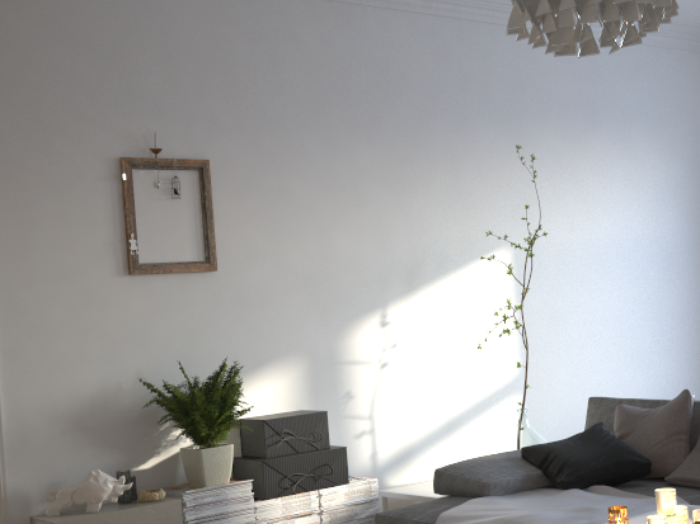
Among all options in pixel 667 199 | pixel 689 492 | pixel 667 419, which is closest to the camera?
pixel 689 492

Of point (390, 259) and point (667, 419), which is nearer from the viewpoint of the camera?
point (667, 419)

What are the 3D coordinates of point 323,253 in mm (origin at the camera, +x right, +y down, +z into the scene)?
(-119, -39, 5100)

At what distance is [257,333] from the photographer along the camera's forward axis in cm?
486

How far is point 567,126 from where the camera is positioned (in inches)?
242

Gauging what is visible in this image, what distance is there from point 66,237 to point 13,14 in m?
0.86

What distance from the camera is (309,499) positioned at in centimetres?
464

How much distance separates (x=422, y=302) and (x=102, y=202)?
5.48 ft

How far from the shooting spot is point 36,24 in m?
4.40

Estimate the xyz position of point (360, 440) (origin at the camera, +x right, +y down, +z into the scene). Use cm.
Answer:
(5, 82, 513)

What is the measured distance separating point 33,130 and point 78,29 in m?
0.45

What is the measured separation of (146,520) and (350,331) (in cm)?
140

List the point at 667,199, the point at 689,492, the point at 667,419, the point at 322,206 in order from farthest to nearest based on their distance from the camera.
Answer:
the point at 667,199
the point at 322,206
the point at 667,419
the point at 689,492

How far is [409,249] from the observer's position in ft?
17.7

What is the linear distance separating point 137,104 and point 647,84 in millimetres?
3282

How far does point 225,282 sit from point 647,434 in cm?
190

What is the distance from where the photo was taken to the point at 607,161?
6.31 meters

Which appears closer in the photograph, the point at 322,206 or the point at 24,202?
the point at 24,202

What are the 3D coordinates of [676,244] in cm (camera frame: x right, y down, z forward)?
(194, -11, 662)

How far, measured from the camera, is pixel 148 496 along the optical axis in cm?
422

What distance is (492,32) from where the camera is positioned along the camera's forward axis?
19.2 feet

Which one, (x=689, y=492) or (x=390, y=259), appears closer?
(x=689, y=492)

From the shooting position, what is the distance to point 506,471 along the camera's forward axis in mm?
4548
